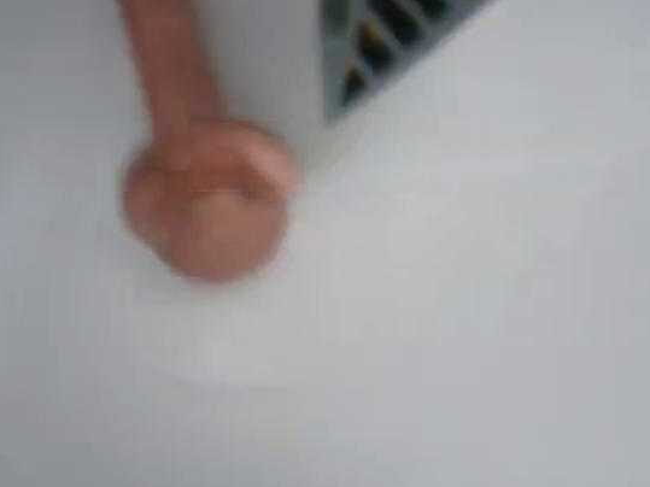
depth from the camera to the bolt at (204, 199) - 13.1 centimeters
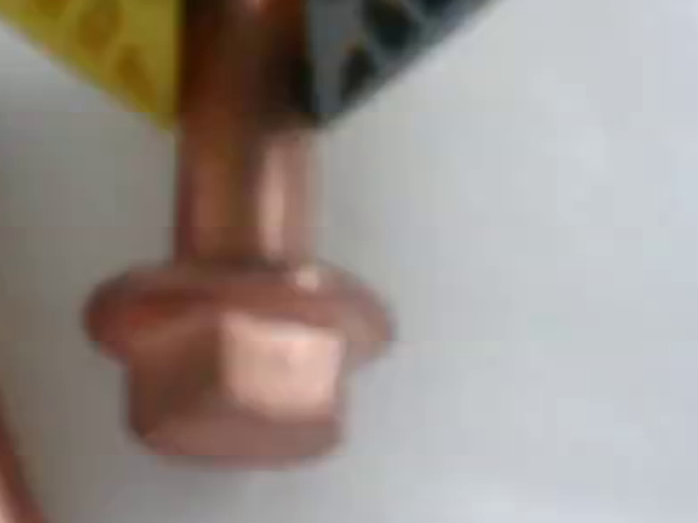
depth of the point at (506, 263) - 14.7 centimeters
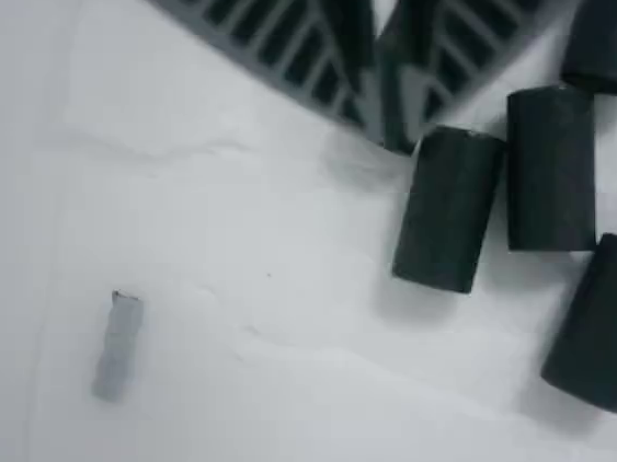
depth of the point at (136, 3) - 21.6 centimeters
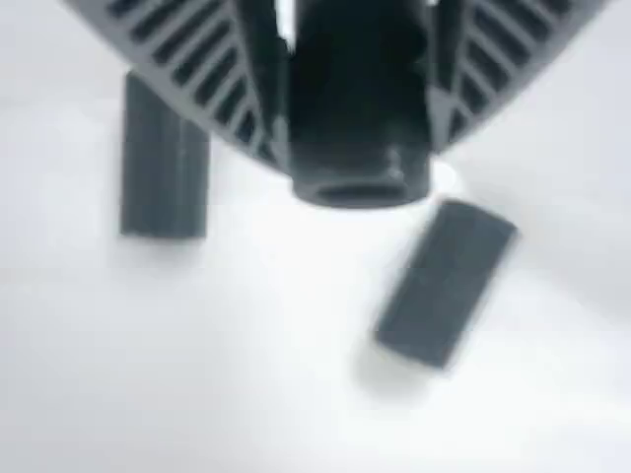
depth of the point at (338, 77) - 10.6 centimeters
